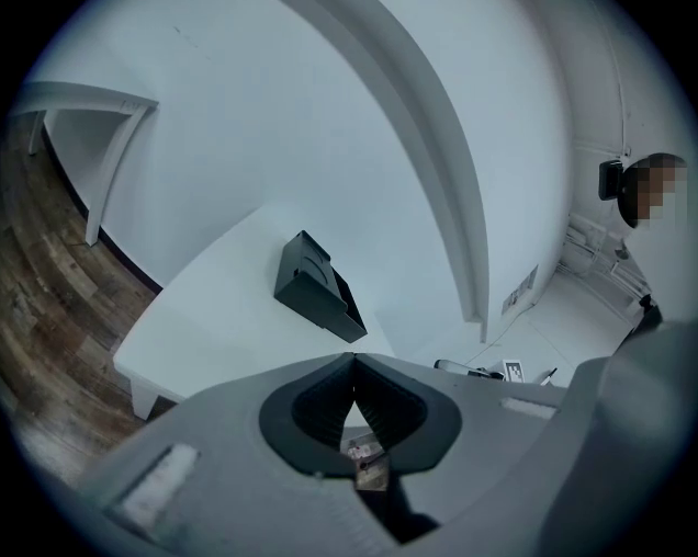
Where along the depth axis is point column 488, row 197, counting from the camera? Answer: 0.513 m
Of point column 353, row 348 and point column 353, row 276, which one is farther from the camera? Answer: Point column 353, row 276
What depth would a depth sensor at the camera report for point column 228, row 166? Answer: 0.401 m
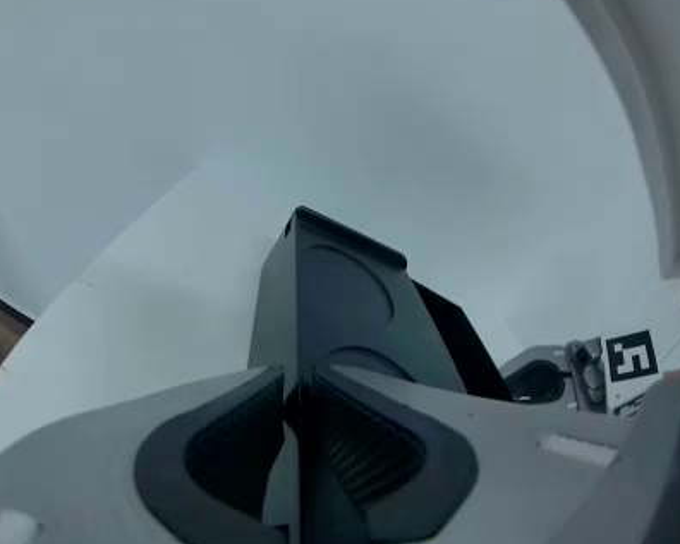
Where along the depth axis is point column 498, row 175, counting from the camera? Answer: 0.383 m
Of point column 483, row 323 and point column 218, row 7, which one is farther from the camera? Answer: Point column 483, row 323
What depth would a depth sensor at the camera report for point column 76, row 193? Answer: 0.279 m
